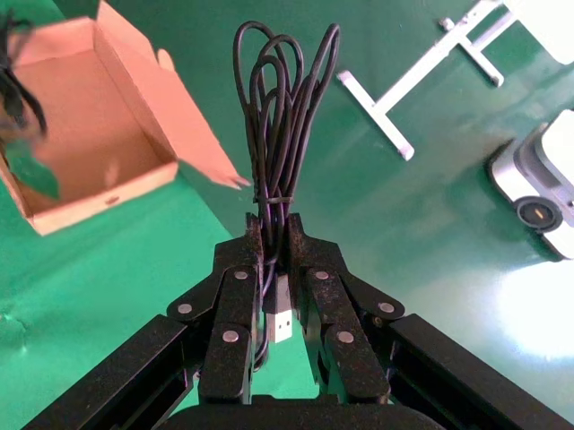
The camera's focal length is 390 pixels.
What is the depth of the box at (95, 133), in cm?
50.9
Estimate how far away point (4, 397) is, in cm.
39.3
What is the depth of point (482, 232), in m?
1.713
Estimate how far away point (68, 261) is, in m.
0.458
